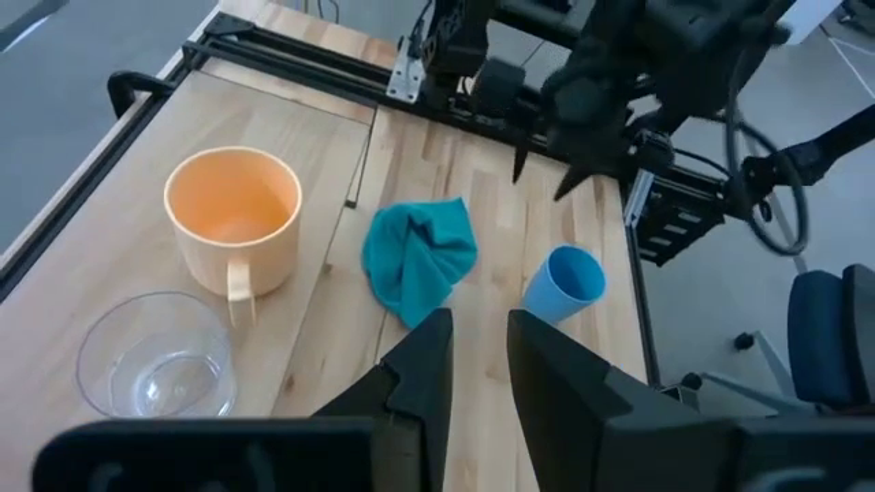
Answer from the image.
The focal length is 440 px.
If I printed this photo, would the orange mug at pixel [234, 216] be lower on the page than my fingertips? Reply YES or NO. NO.
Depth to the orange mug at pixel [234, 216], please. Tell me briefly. Approximately 37.5 cm.
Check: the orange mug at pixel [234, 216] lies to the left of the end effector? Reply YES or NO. YES
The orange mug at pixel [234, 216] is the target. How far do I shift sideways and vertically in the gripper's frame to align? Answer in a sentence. The gripper should go 18.7 cm to the left and 4.6 cm down.
